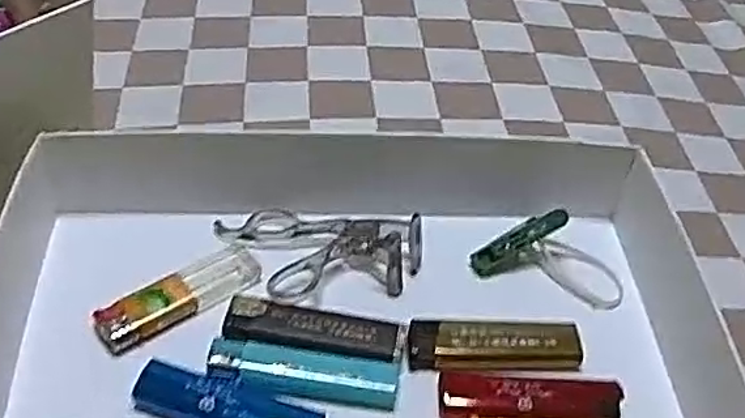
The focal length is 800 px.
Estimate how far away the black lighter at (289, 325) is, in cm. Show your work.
Real span ≈ 8.0 cm
Edge pixels: (226, 315), (404, 344)
Span in the image = √((404 - 226)² + (344 - 315)²) = 180 px
Depth = focal length × real span / span in the image = 800 × 8.0 / 180 = 35.6 cm
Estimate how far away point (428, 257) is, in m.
0.402
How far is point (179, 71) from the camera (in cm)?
48.9
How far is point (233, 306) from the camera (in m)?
0.346
